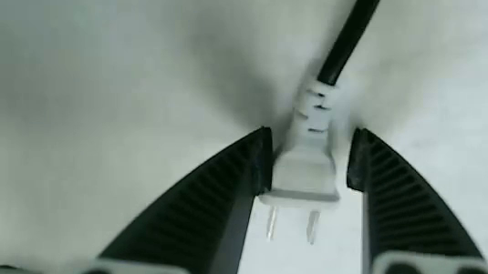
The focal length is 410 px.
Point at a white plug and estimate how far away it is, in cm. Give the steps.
Position in the image: (305, 169)
Opposite edges: (279, 154), (335, 176)
Size in pixels = √((335 - 279)² + (176 - 154)²) = 60 px
Physical size ≈ 1.8 cm
Distance from the camera = focal length × physical size / size in pixels = 410 × 1.8 / 60 = 12.3 cm
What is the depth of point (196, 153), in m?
0.13
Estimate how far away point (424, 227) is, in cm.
8.9
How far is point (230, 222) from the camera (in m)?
0.10
